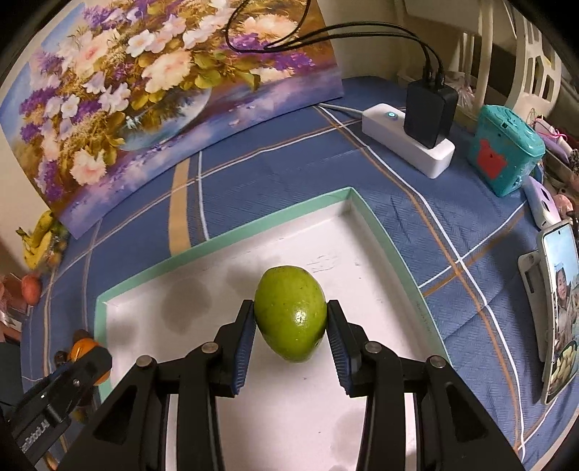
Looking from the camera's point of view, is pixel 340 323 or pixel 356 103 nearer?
pixel 340 323

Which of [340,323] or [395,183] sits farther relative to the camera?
[395,183]

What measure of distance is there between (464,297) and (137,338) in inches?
11.95

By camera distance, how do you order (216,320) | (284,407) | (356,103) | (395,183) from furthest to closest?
(356,103)
(395,183)
(216,320)
(284,407)

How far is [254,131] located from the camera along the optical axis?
289mm

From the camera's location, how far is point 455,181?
0.18 metres

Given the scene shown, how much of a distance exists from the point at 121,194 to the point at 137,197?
0.150ft

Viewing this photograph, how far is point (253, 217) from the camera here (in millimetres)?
208

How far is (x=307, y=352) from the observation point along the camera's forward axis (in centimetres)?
10.4

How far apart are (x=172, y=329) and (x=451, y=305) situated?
0.785 ft

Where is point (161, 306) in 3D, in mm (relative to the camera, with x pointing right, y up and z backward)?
(-124, -56, -188)

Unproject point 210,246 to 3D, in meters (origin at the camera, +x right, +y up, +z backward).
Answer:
(-0.065, 0.002, -0.178)

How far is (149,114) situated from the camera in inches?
9.10

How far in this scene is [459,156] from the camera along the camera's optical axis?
0.20m

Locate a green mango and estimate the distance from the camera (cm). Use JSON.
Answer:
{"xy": [290, 313], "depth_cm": 10.0}

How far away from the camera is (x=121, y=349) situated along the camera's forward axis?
0.570 ft

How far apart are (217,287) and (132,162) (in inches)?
10.43

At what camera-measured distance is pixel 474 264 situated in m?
0.14
